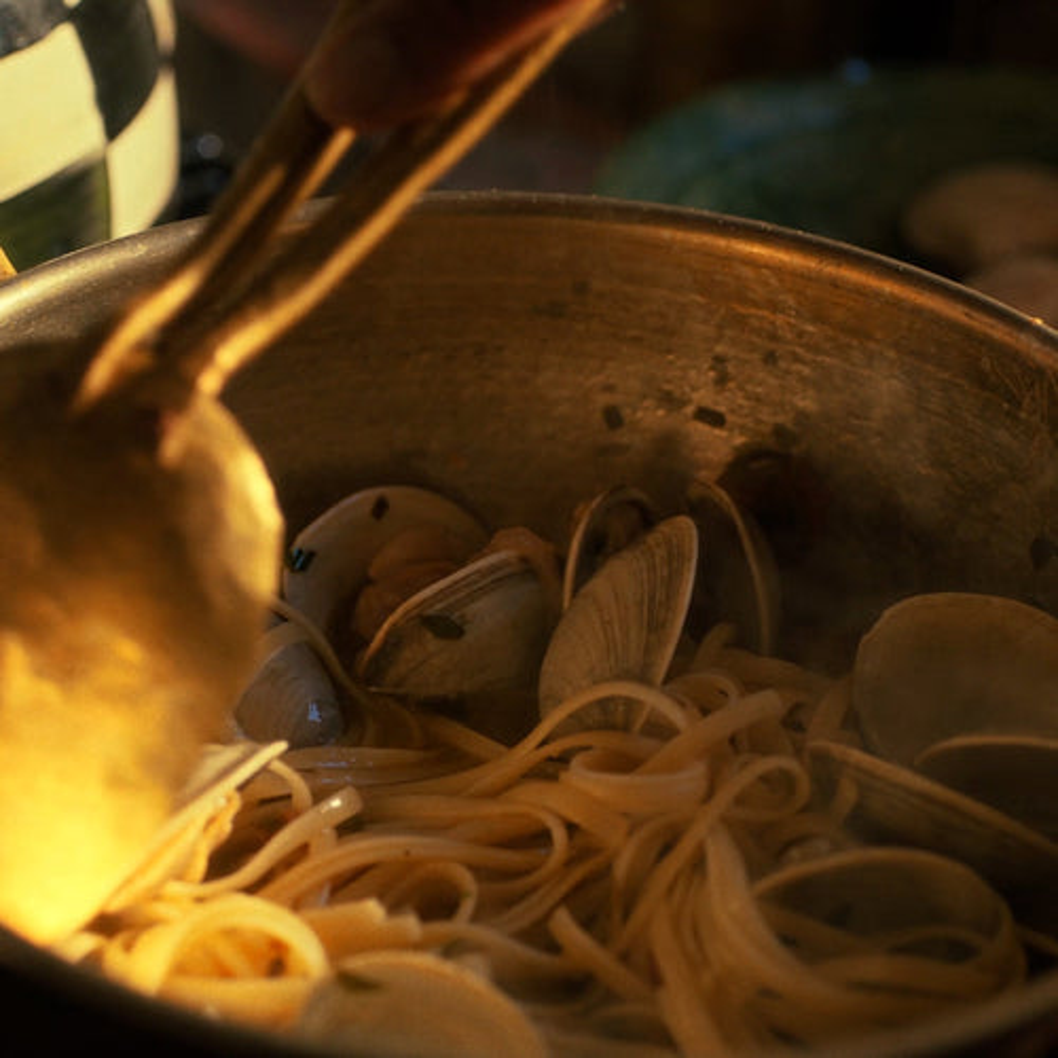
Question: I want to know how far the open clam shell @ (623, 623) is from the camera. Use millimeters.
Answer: 428 millimeters

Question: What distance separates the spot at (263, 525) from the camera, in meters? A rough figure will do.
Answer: 0.34 meters

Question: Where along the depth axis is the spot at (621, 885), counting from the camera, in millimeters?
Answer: 406 millimeters

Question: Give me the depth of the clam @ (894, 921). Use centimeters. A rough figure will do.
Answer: 40 centimeters

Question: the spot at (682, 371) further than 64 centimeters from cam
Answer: no

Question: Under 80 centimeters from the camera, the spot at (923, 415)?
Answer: yes

